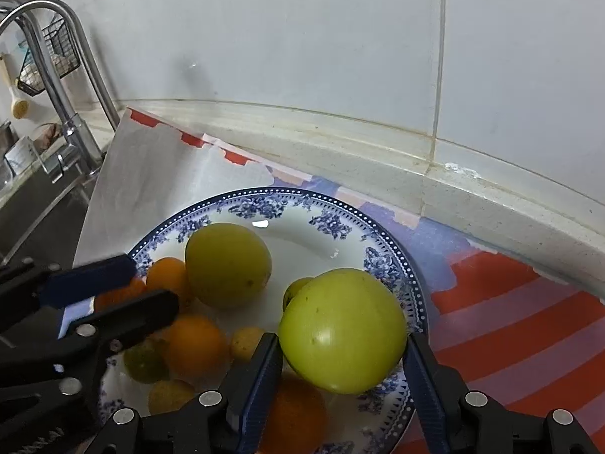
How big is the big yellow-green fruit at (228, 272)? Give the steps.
Actual size ≈ 4.8 cm
Edges: (228, 222), (228, 310)
Size in the image = 310 - 222 = 88 px
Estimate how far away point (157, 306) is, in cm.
11.6
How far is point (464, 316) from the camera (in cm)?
16.2
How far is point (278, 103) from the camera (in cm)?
21.4
